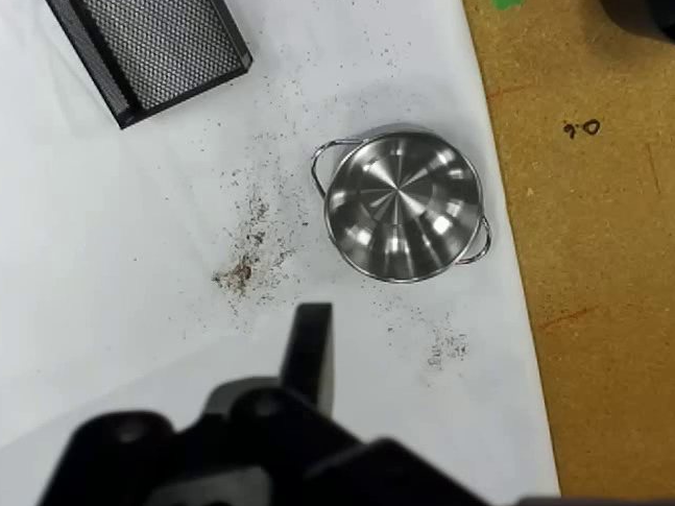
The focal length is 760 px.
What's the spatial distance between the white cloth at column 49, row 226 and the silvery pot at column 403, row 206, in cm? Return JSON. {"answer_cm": 28.5}
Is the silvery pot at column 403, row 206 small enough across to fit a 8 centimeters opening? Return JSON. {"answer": false}
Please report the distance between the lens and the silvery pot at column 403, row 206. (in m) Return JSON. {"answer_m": 0.611}
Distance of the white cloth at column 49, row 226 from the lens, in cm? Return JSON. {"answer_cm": 61.6}
